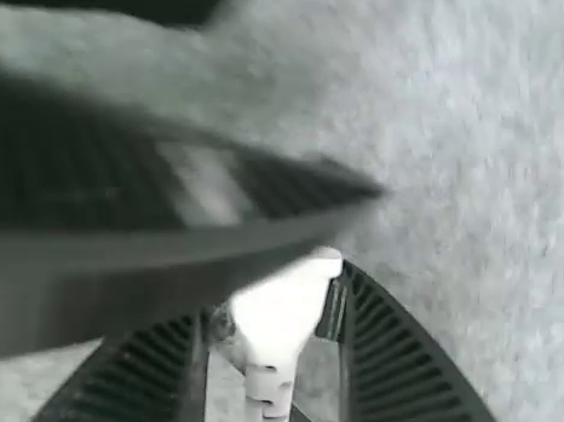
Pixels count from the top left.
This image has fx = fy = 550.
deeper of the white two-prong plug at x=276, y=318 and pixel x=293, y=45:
Pixel x=293, y=45
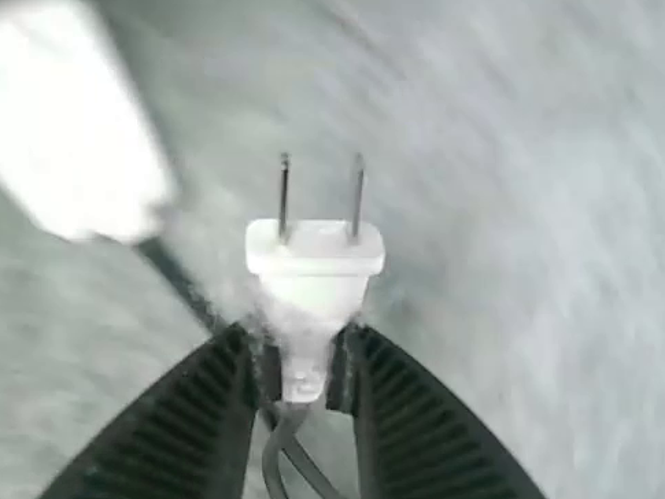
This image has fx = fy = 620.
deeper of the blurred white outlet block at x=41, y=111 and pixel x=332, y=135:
Pixel x=332, y=135
